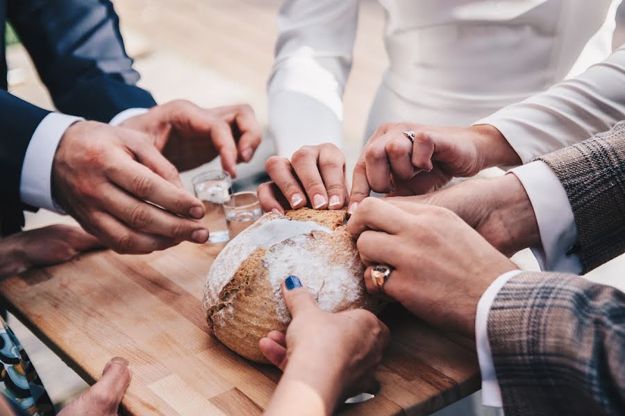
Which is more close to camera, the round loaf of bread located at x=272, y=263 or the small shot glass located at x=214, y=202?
the round loaf of bread

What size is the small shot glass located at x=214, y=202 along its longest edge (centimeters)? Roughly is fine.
8 centimetres

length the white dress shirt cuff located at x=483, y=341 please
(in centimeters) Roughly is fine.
10 centimetres

